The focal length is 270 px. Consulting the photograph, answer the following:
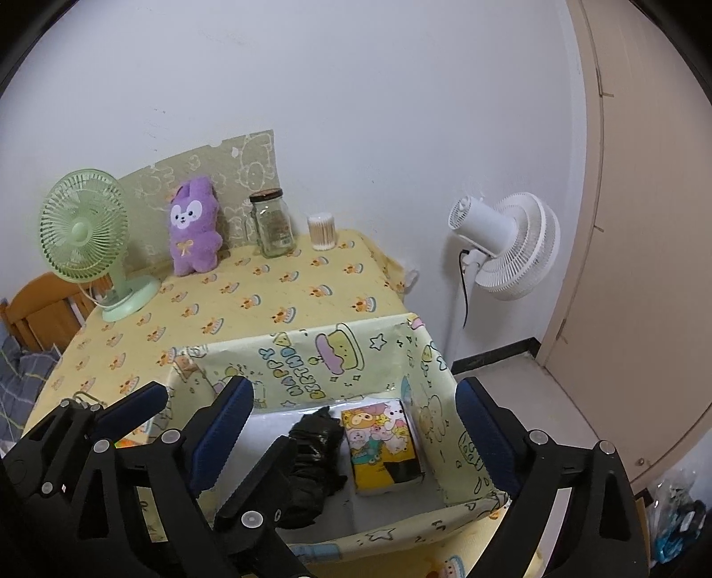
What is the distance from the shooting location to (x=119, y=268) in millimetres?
433

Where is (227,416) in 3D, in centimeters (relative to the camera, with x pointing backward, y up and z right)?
(-8.5, -4.0, -4.5)

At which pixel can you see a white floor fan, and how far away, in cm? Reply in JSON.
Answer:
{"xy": [507, 244], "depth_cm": 55.4}

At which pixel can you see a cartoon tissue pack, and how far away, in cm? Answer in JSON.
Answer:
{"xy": [382, 444], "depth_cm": 18.1}

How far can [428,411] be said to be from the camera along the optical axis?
0.170 m

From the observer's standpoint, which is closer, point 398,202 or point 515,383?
point 398,202

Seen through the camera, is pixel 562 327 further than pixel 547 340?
No

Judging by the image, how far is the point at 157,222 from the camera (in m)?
0.552

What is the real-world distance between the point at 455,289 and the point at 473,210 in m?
0.366

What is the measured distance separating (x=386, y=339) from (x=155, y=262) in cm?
70.8

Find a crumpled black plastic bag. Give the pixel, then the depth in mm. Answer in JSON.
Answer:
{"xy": [311, 449], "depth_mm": 180}

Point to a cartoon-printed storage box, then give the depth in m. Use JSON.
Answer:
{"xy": [311, 369], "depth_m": 0.210}

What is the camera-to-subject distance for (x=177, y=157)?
19.05 inches

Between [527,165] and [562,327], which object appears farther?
[562,327]

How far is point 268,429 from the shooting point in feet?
0.717

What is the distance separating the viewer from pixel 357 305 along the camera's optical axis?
39.1 cm

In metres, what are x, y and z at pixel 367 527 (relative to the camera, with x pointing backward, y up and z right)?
(-0.147, -0.157, 0.010)

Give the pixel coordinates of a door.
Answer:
(645, 222)

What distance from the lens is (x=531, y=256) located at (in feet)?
1.593

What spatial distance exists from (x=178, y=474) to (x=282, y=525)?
0.127 meters

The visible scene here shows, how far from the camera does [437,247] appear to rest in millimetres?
755

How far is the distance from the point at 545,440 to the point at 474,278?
0.641 m
